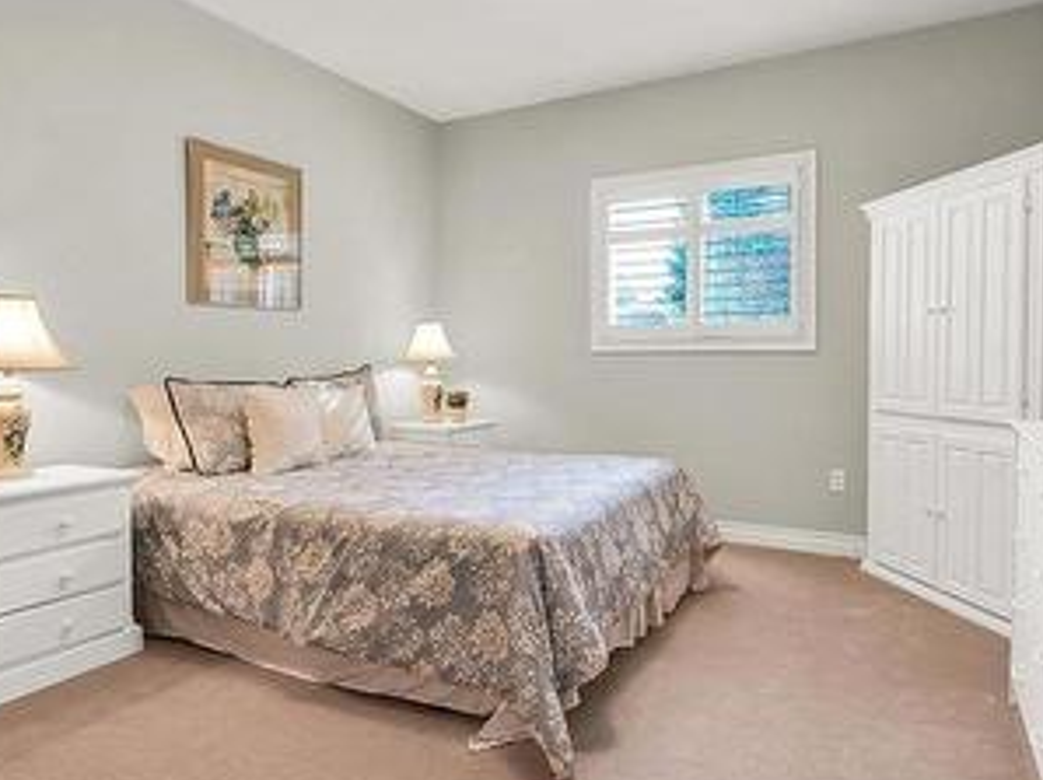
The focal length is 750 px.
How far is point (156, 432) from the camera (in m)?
3.148
